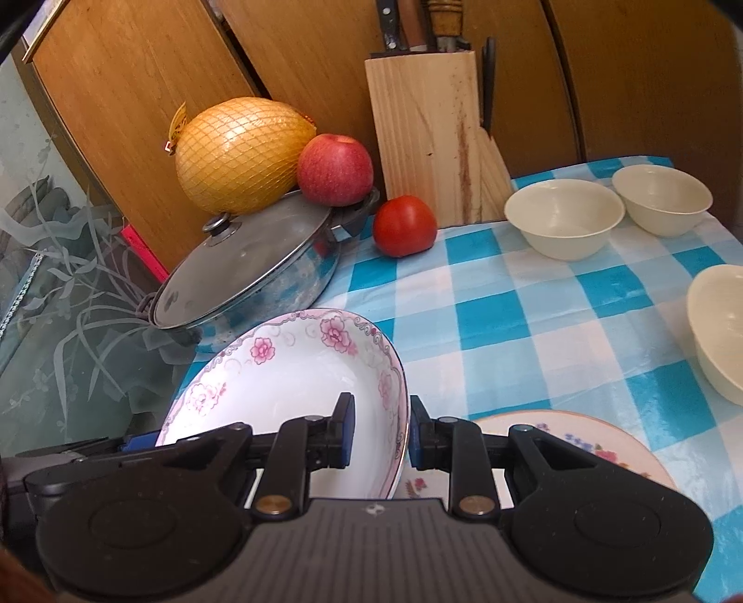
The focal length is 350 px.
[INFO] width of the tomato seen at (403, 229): 6.9 cm
